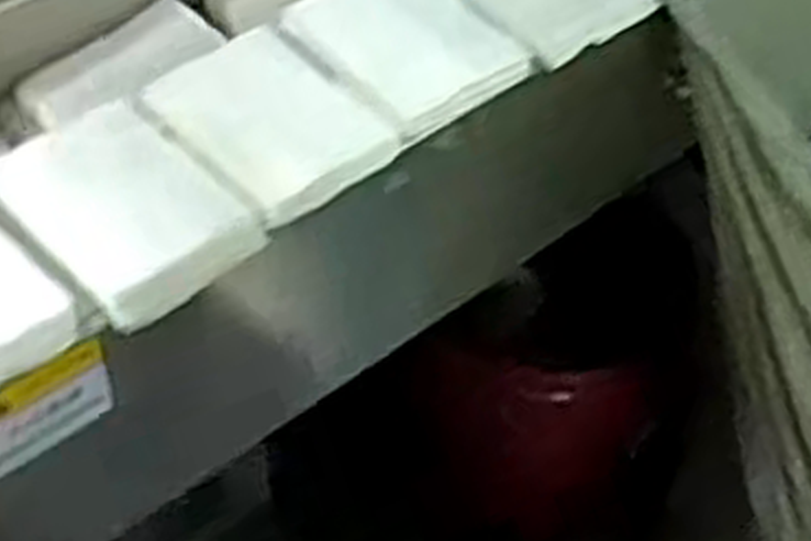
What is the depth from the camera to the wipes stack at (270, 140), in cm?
58.2
